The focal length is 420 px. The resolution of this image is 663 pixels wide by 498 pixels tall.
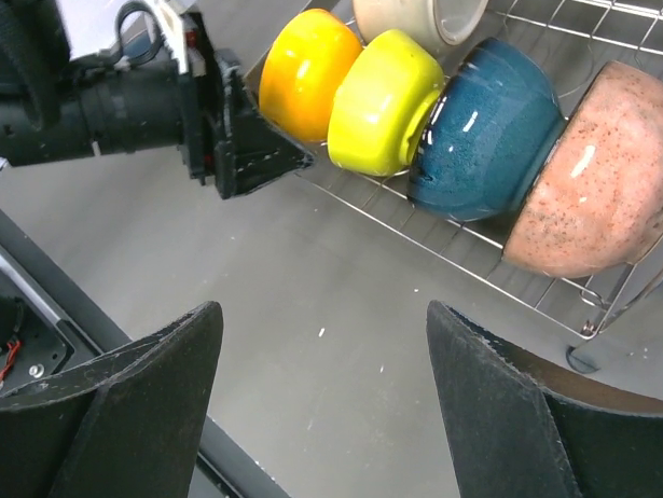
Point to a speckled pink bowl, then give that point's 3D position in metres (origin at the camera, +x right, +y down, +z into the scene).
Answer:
[592, 175], at (0.122, -0.035, 0.196)

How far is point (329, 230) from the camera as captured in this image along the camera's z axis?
15.92 inches

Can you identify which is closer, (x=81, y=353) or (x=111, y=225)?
(x=81, y=353)

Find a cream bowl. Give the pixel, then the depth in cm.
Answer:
(420,12), 31.2 cm

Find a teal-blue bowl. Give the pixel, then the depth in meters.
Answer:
(485, 129), 0.234 meters

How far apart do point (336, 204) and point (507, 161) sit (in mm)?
197

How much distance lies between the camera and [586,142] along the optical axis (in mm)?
196

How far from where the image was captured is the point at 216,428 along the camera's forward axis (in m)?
0.36

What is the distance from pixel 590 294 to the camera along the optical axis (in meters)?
0.32

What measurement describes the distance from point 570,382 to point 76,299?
50.2cm

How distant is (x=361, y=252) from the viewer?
38.5 centimetres

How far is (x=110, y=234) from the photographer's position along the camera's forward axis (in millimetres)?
483

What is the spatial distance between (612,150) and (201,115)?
23.3 cm

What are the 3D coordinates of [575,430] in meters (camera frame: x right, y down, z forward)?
(0.035, 0.026, 0.060)

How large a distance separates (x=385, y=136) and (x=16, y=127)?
0.727 feet

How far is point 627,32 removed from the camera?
0.40 metres

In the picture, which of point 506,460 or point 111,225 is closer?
point 506,460

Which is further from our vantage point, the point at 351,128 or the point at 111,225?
the point at 111,225

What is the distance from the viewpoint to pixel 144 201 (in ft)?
1.60

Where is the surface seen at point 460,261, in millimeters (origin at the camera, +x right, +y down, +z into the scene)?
(109, 11, 356)
